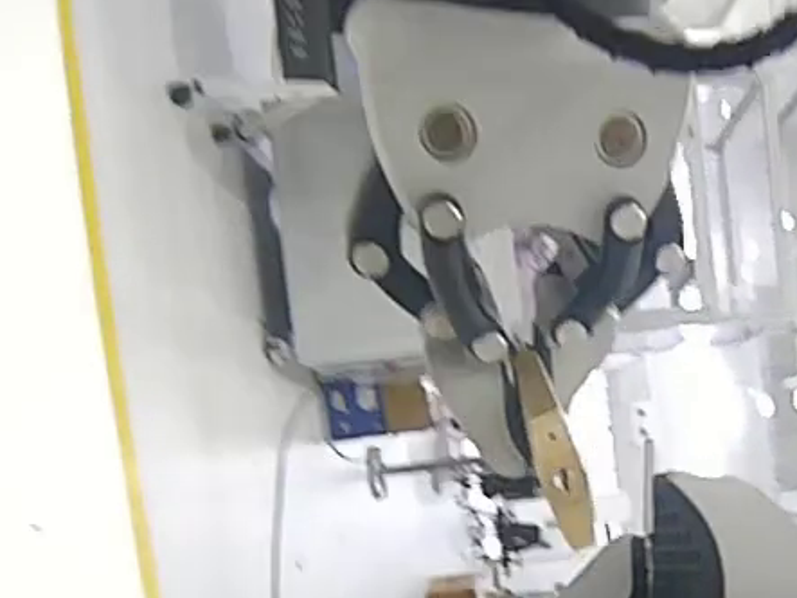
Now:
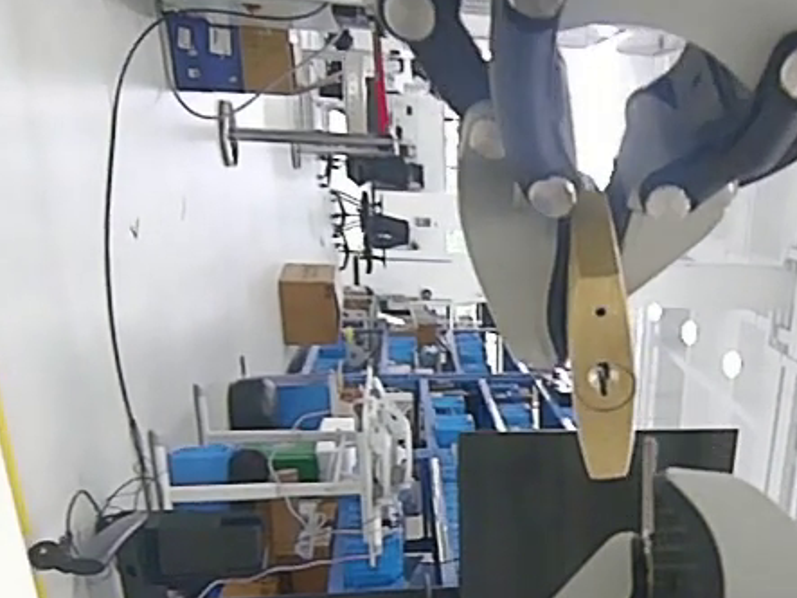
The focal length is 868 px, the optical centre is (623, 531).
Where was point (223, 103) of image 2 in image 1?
[371, 447]
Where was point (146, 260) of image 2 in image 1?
[310, 590]
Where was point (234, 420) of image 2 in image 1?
out of view
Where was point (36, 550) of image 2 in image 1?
out of view
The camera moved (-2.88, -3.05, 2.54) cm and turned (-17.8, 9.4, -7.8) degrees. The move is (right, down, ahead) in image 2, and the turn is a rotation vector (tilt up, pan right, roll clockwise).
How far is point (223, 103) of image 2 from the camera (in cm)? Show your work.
Same point in image 1: (371, 447)
Lens distortion: too large to triangulate
Estimated depth ≈ 399.2 cm
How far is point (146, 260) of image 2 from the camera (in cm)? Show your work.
Same point in image 1: (310, 590)
Lens distortion: too large to triangulate
Estimated depth ≈ 300.7 cm
